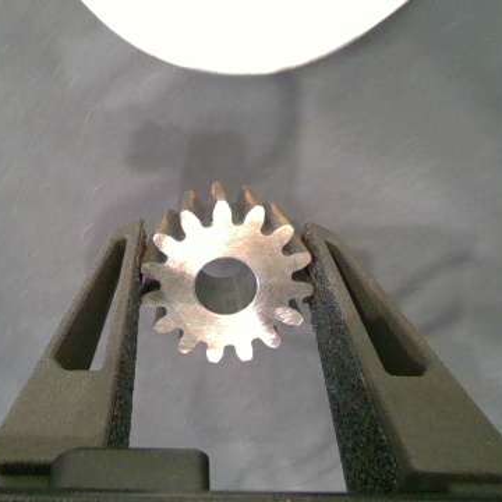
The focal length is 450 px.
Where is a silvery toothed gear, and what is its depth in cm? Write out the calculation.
Pixel: (232, 250)
Endpoints: (164, 333), (285, 219)
Apparent size = √((285 - 164)² + (333 - 219)²) = 166 px
Actual size ≈ 3.9 cm
Depth = focal length × actual size / apparent size = 450 × 3.9 / 166 = 10.6 cm
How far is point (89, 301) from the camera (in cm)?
9.2
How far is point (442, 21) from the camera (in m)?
0.150
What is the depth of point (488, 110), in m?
0.159
